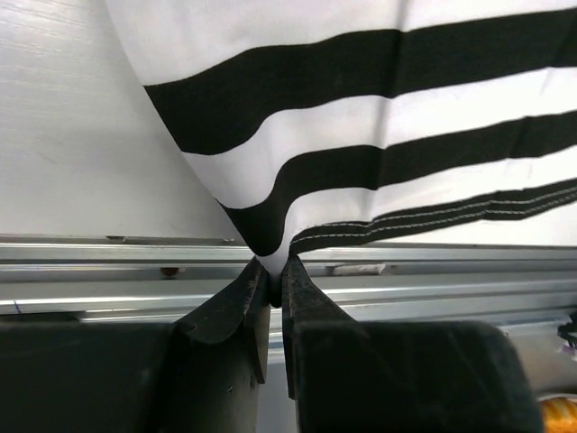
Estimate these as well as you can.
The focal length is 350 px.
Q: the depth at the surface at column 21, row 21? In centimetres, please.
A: 7.8 cm
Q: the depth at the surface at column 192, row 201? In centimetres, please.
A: 12.7 cm
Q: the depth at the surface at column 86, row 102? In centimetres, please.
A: 9.3 cm
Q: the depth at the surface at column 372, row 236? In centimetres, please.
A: 16.0 cm
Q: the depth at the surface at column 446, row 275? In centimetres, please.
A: 23.3 cm
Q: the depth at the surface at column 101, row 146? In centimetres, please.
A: 10.4 cm
